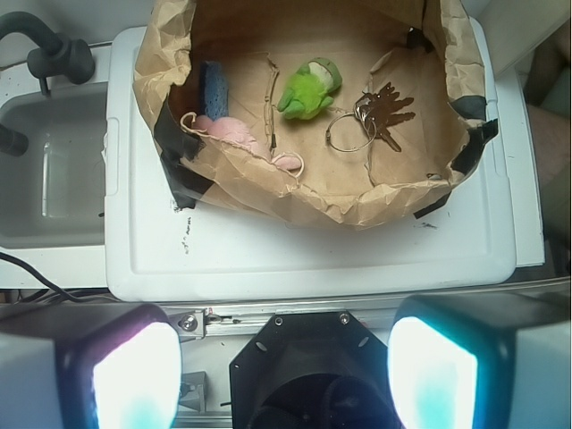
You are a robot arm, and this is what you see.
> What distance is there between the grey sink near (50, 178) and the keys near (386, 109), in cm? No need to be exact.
36 cm.
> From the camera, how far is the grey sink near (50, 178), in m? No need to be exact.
0.30 m.
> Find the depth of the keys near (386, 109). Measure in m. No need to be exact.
0.29 m.
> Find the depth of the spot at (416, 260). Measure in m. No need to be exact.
0.28 m.
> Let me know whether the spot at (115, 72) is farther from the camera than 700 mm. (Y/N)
N.
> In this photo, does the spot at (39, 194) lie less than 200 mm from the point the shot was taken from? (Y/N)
N.
